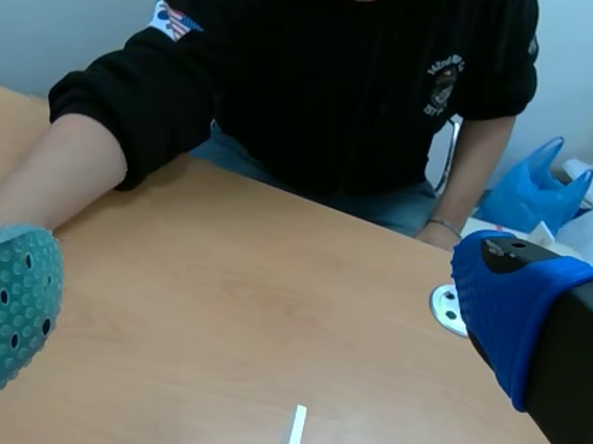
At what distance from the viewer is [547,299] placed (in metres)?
0.092

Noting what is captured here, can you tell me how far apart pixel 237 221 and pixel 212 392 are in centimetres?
22.1

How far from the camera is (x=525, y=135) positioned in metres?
1.949

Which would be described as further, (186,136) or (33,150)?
(186,136)

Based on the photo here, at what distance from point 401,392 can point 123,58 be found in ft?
1.452

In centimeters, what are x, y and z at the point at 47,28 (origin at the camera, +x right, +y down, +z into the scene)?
(-47.6, -36.9, 107.2)

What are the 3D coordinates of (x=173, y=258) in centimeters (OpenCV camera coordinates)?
(-12.5, 3.7, 56.7)

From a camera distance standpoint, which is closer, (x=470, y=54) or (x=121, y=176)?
(x=121, y=176)

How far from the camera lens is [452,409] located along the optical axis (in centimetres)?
50.6

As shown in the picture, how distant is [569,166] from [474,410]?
171.3 cm

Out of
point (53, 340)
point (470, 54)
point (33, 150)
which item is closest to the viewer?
point (53, 340)

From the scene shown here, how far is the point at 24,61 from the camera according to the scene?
3.641ft

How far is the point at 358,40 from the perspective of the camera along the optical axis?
0.668 meters

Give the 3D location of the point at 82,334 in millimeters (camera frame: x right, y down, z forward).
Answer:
(-183, 97, 476)

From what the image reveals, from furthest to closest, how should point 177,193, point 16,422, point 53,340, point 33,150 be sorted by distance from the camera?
point 177,193 → point 33,150 → point 53,340 → point 16,422

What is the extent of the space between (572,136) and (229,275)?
1854mm

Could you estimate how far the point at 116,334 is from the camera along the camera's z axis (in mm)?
484

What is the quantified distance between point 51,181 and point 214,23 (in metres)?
0.256

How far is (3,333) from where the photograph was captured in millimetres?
104

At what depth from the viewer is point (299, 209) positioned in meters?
0.674

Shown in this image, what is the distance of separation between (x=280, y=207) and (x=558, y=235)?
4.652 feet

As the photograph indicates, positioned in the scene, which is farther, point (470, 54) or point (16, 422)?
point (470, 54)

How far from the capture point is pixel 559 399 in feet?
0.291
